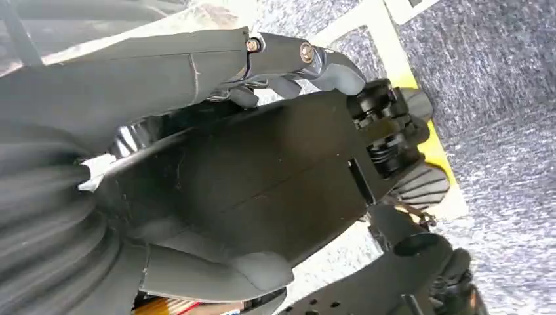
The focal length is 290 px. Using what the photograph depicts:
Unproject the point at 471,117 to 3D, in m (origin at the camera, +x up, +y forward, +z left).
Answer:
(0.051, 0.341, -0.235)

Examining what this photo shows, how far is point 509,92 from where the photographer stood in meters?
0.319

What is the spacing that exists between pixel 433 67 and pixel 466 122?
0.258 ft

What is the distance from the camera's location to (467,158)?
1.150 feet

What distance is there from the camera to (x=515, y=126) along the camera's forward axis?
1.053 ft

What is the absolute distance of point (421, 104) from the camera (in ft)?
1.095

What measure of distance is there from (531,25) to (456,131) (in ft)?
0.420

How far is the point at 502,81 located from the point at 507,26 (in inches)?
2.30

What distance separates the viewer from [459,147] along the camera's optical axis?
0.353 m

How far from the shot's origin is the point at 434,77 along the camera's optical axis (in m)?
0.355

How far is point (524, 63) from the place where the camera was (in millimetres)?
307

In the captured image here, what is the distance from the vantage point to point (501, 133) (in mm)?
329

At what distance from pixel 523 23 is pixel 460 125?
119 mm

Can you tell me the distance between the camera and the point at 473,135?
0.343 meters

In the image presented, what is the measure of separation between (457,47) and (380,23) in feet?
0.322

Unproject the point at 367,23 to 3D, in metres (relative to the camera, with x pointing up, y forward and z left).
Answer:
(0.184, 0.381, -0.121)

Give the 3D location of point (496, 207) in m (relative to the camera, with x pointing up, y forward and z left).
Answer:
(-0.057, 0.343, -0.266)

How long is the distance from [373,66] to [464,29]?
0.108 meters
